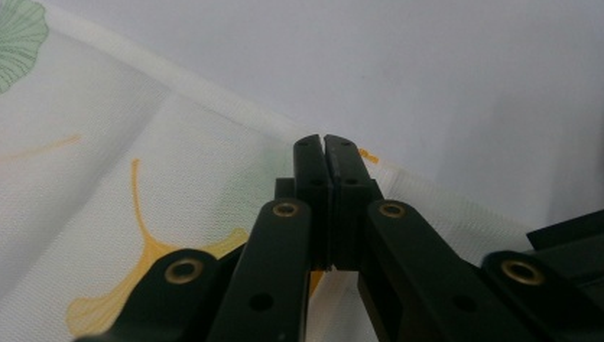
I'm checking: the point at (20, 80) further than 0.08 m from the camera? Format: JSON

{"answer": true}

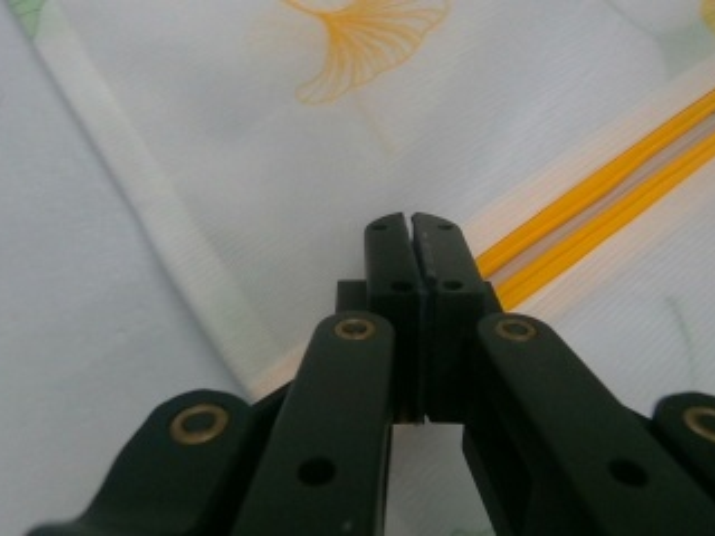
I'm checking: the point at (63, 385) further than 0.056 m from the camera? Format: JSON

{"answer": true}

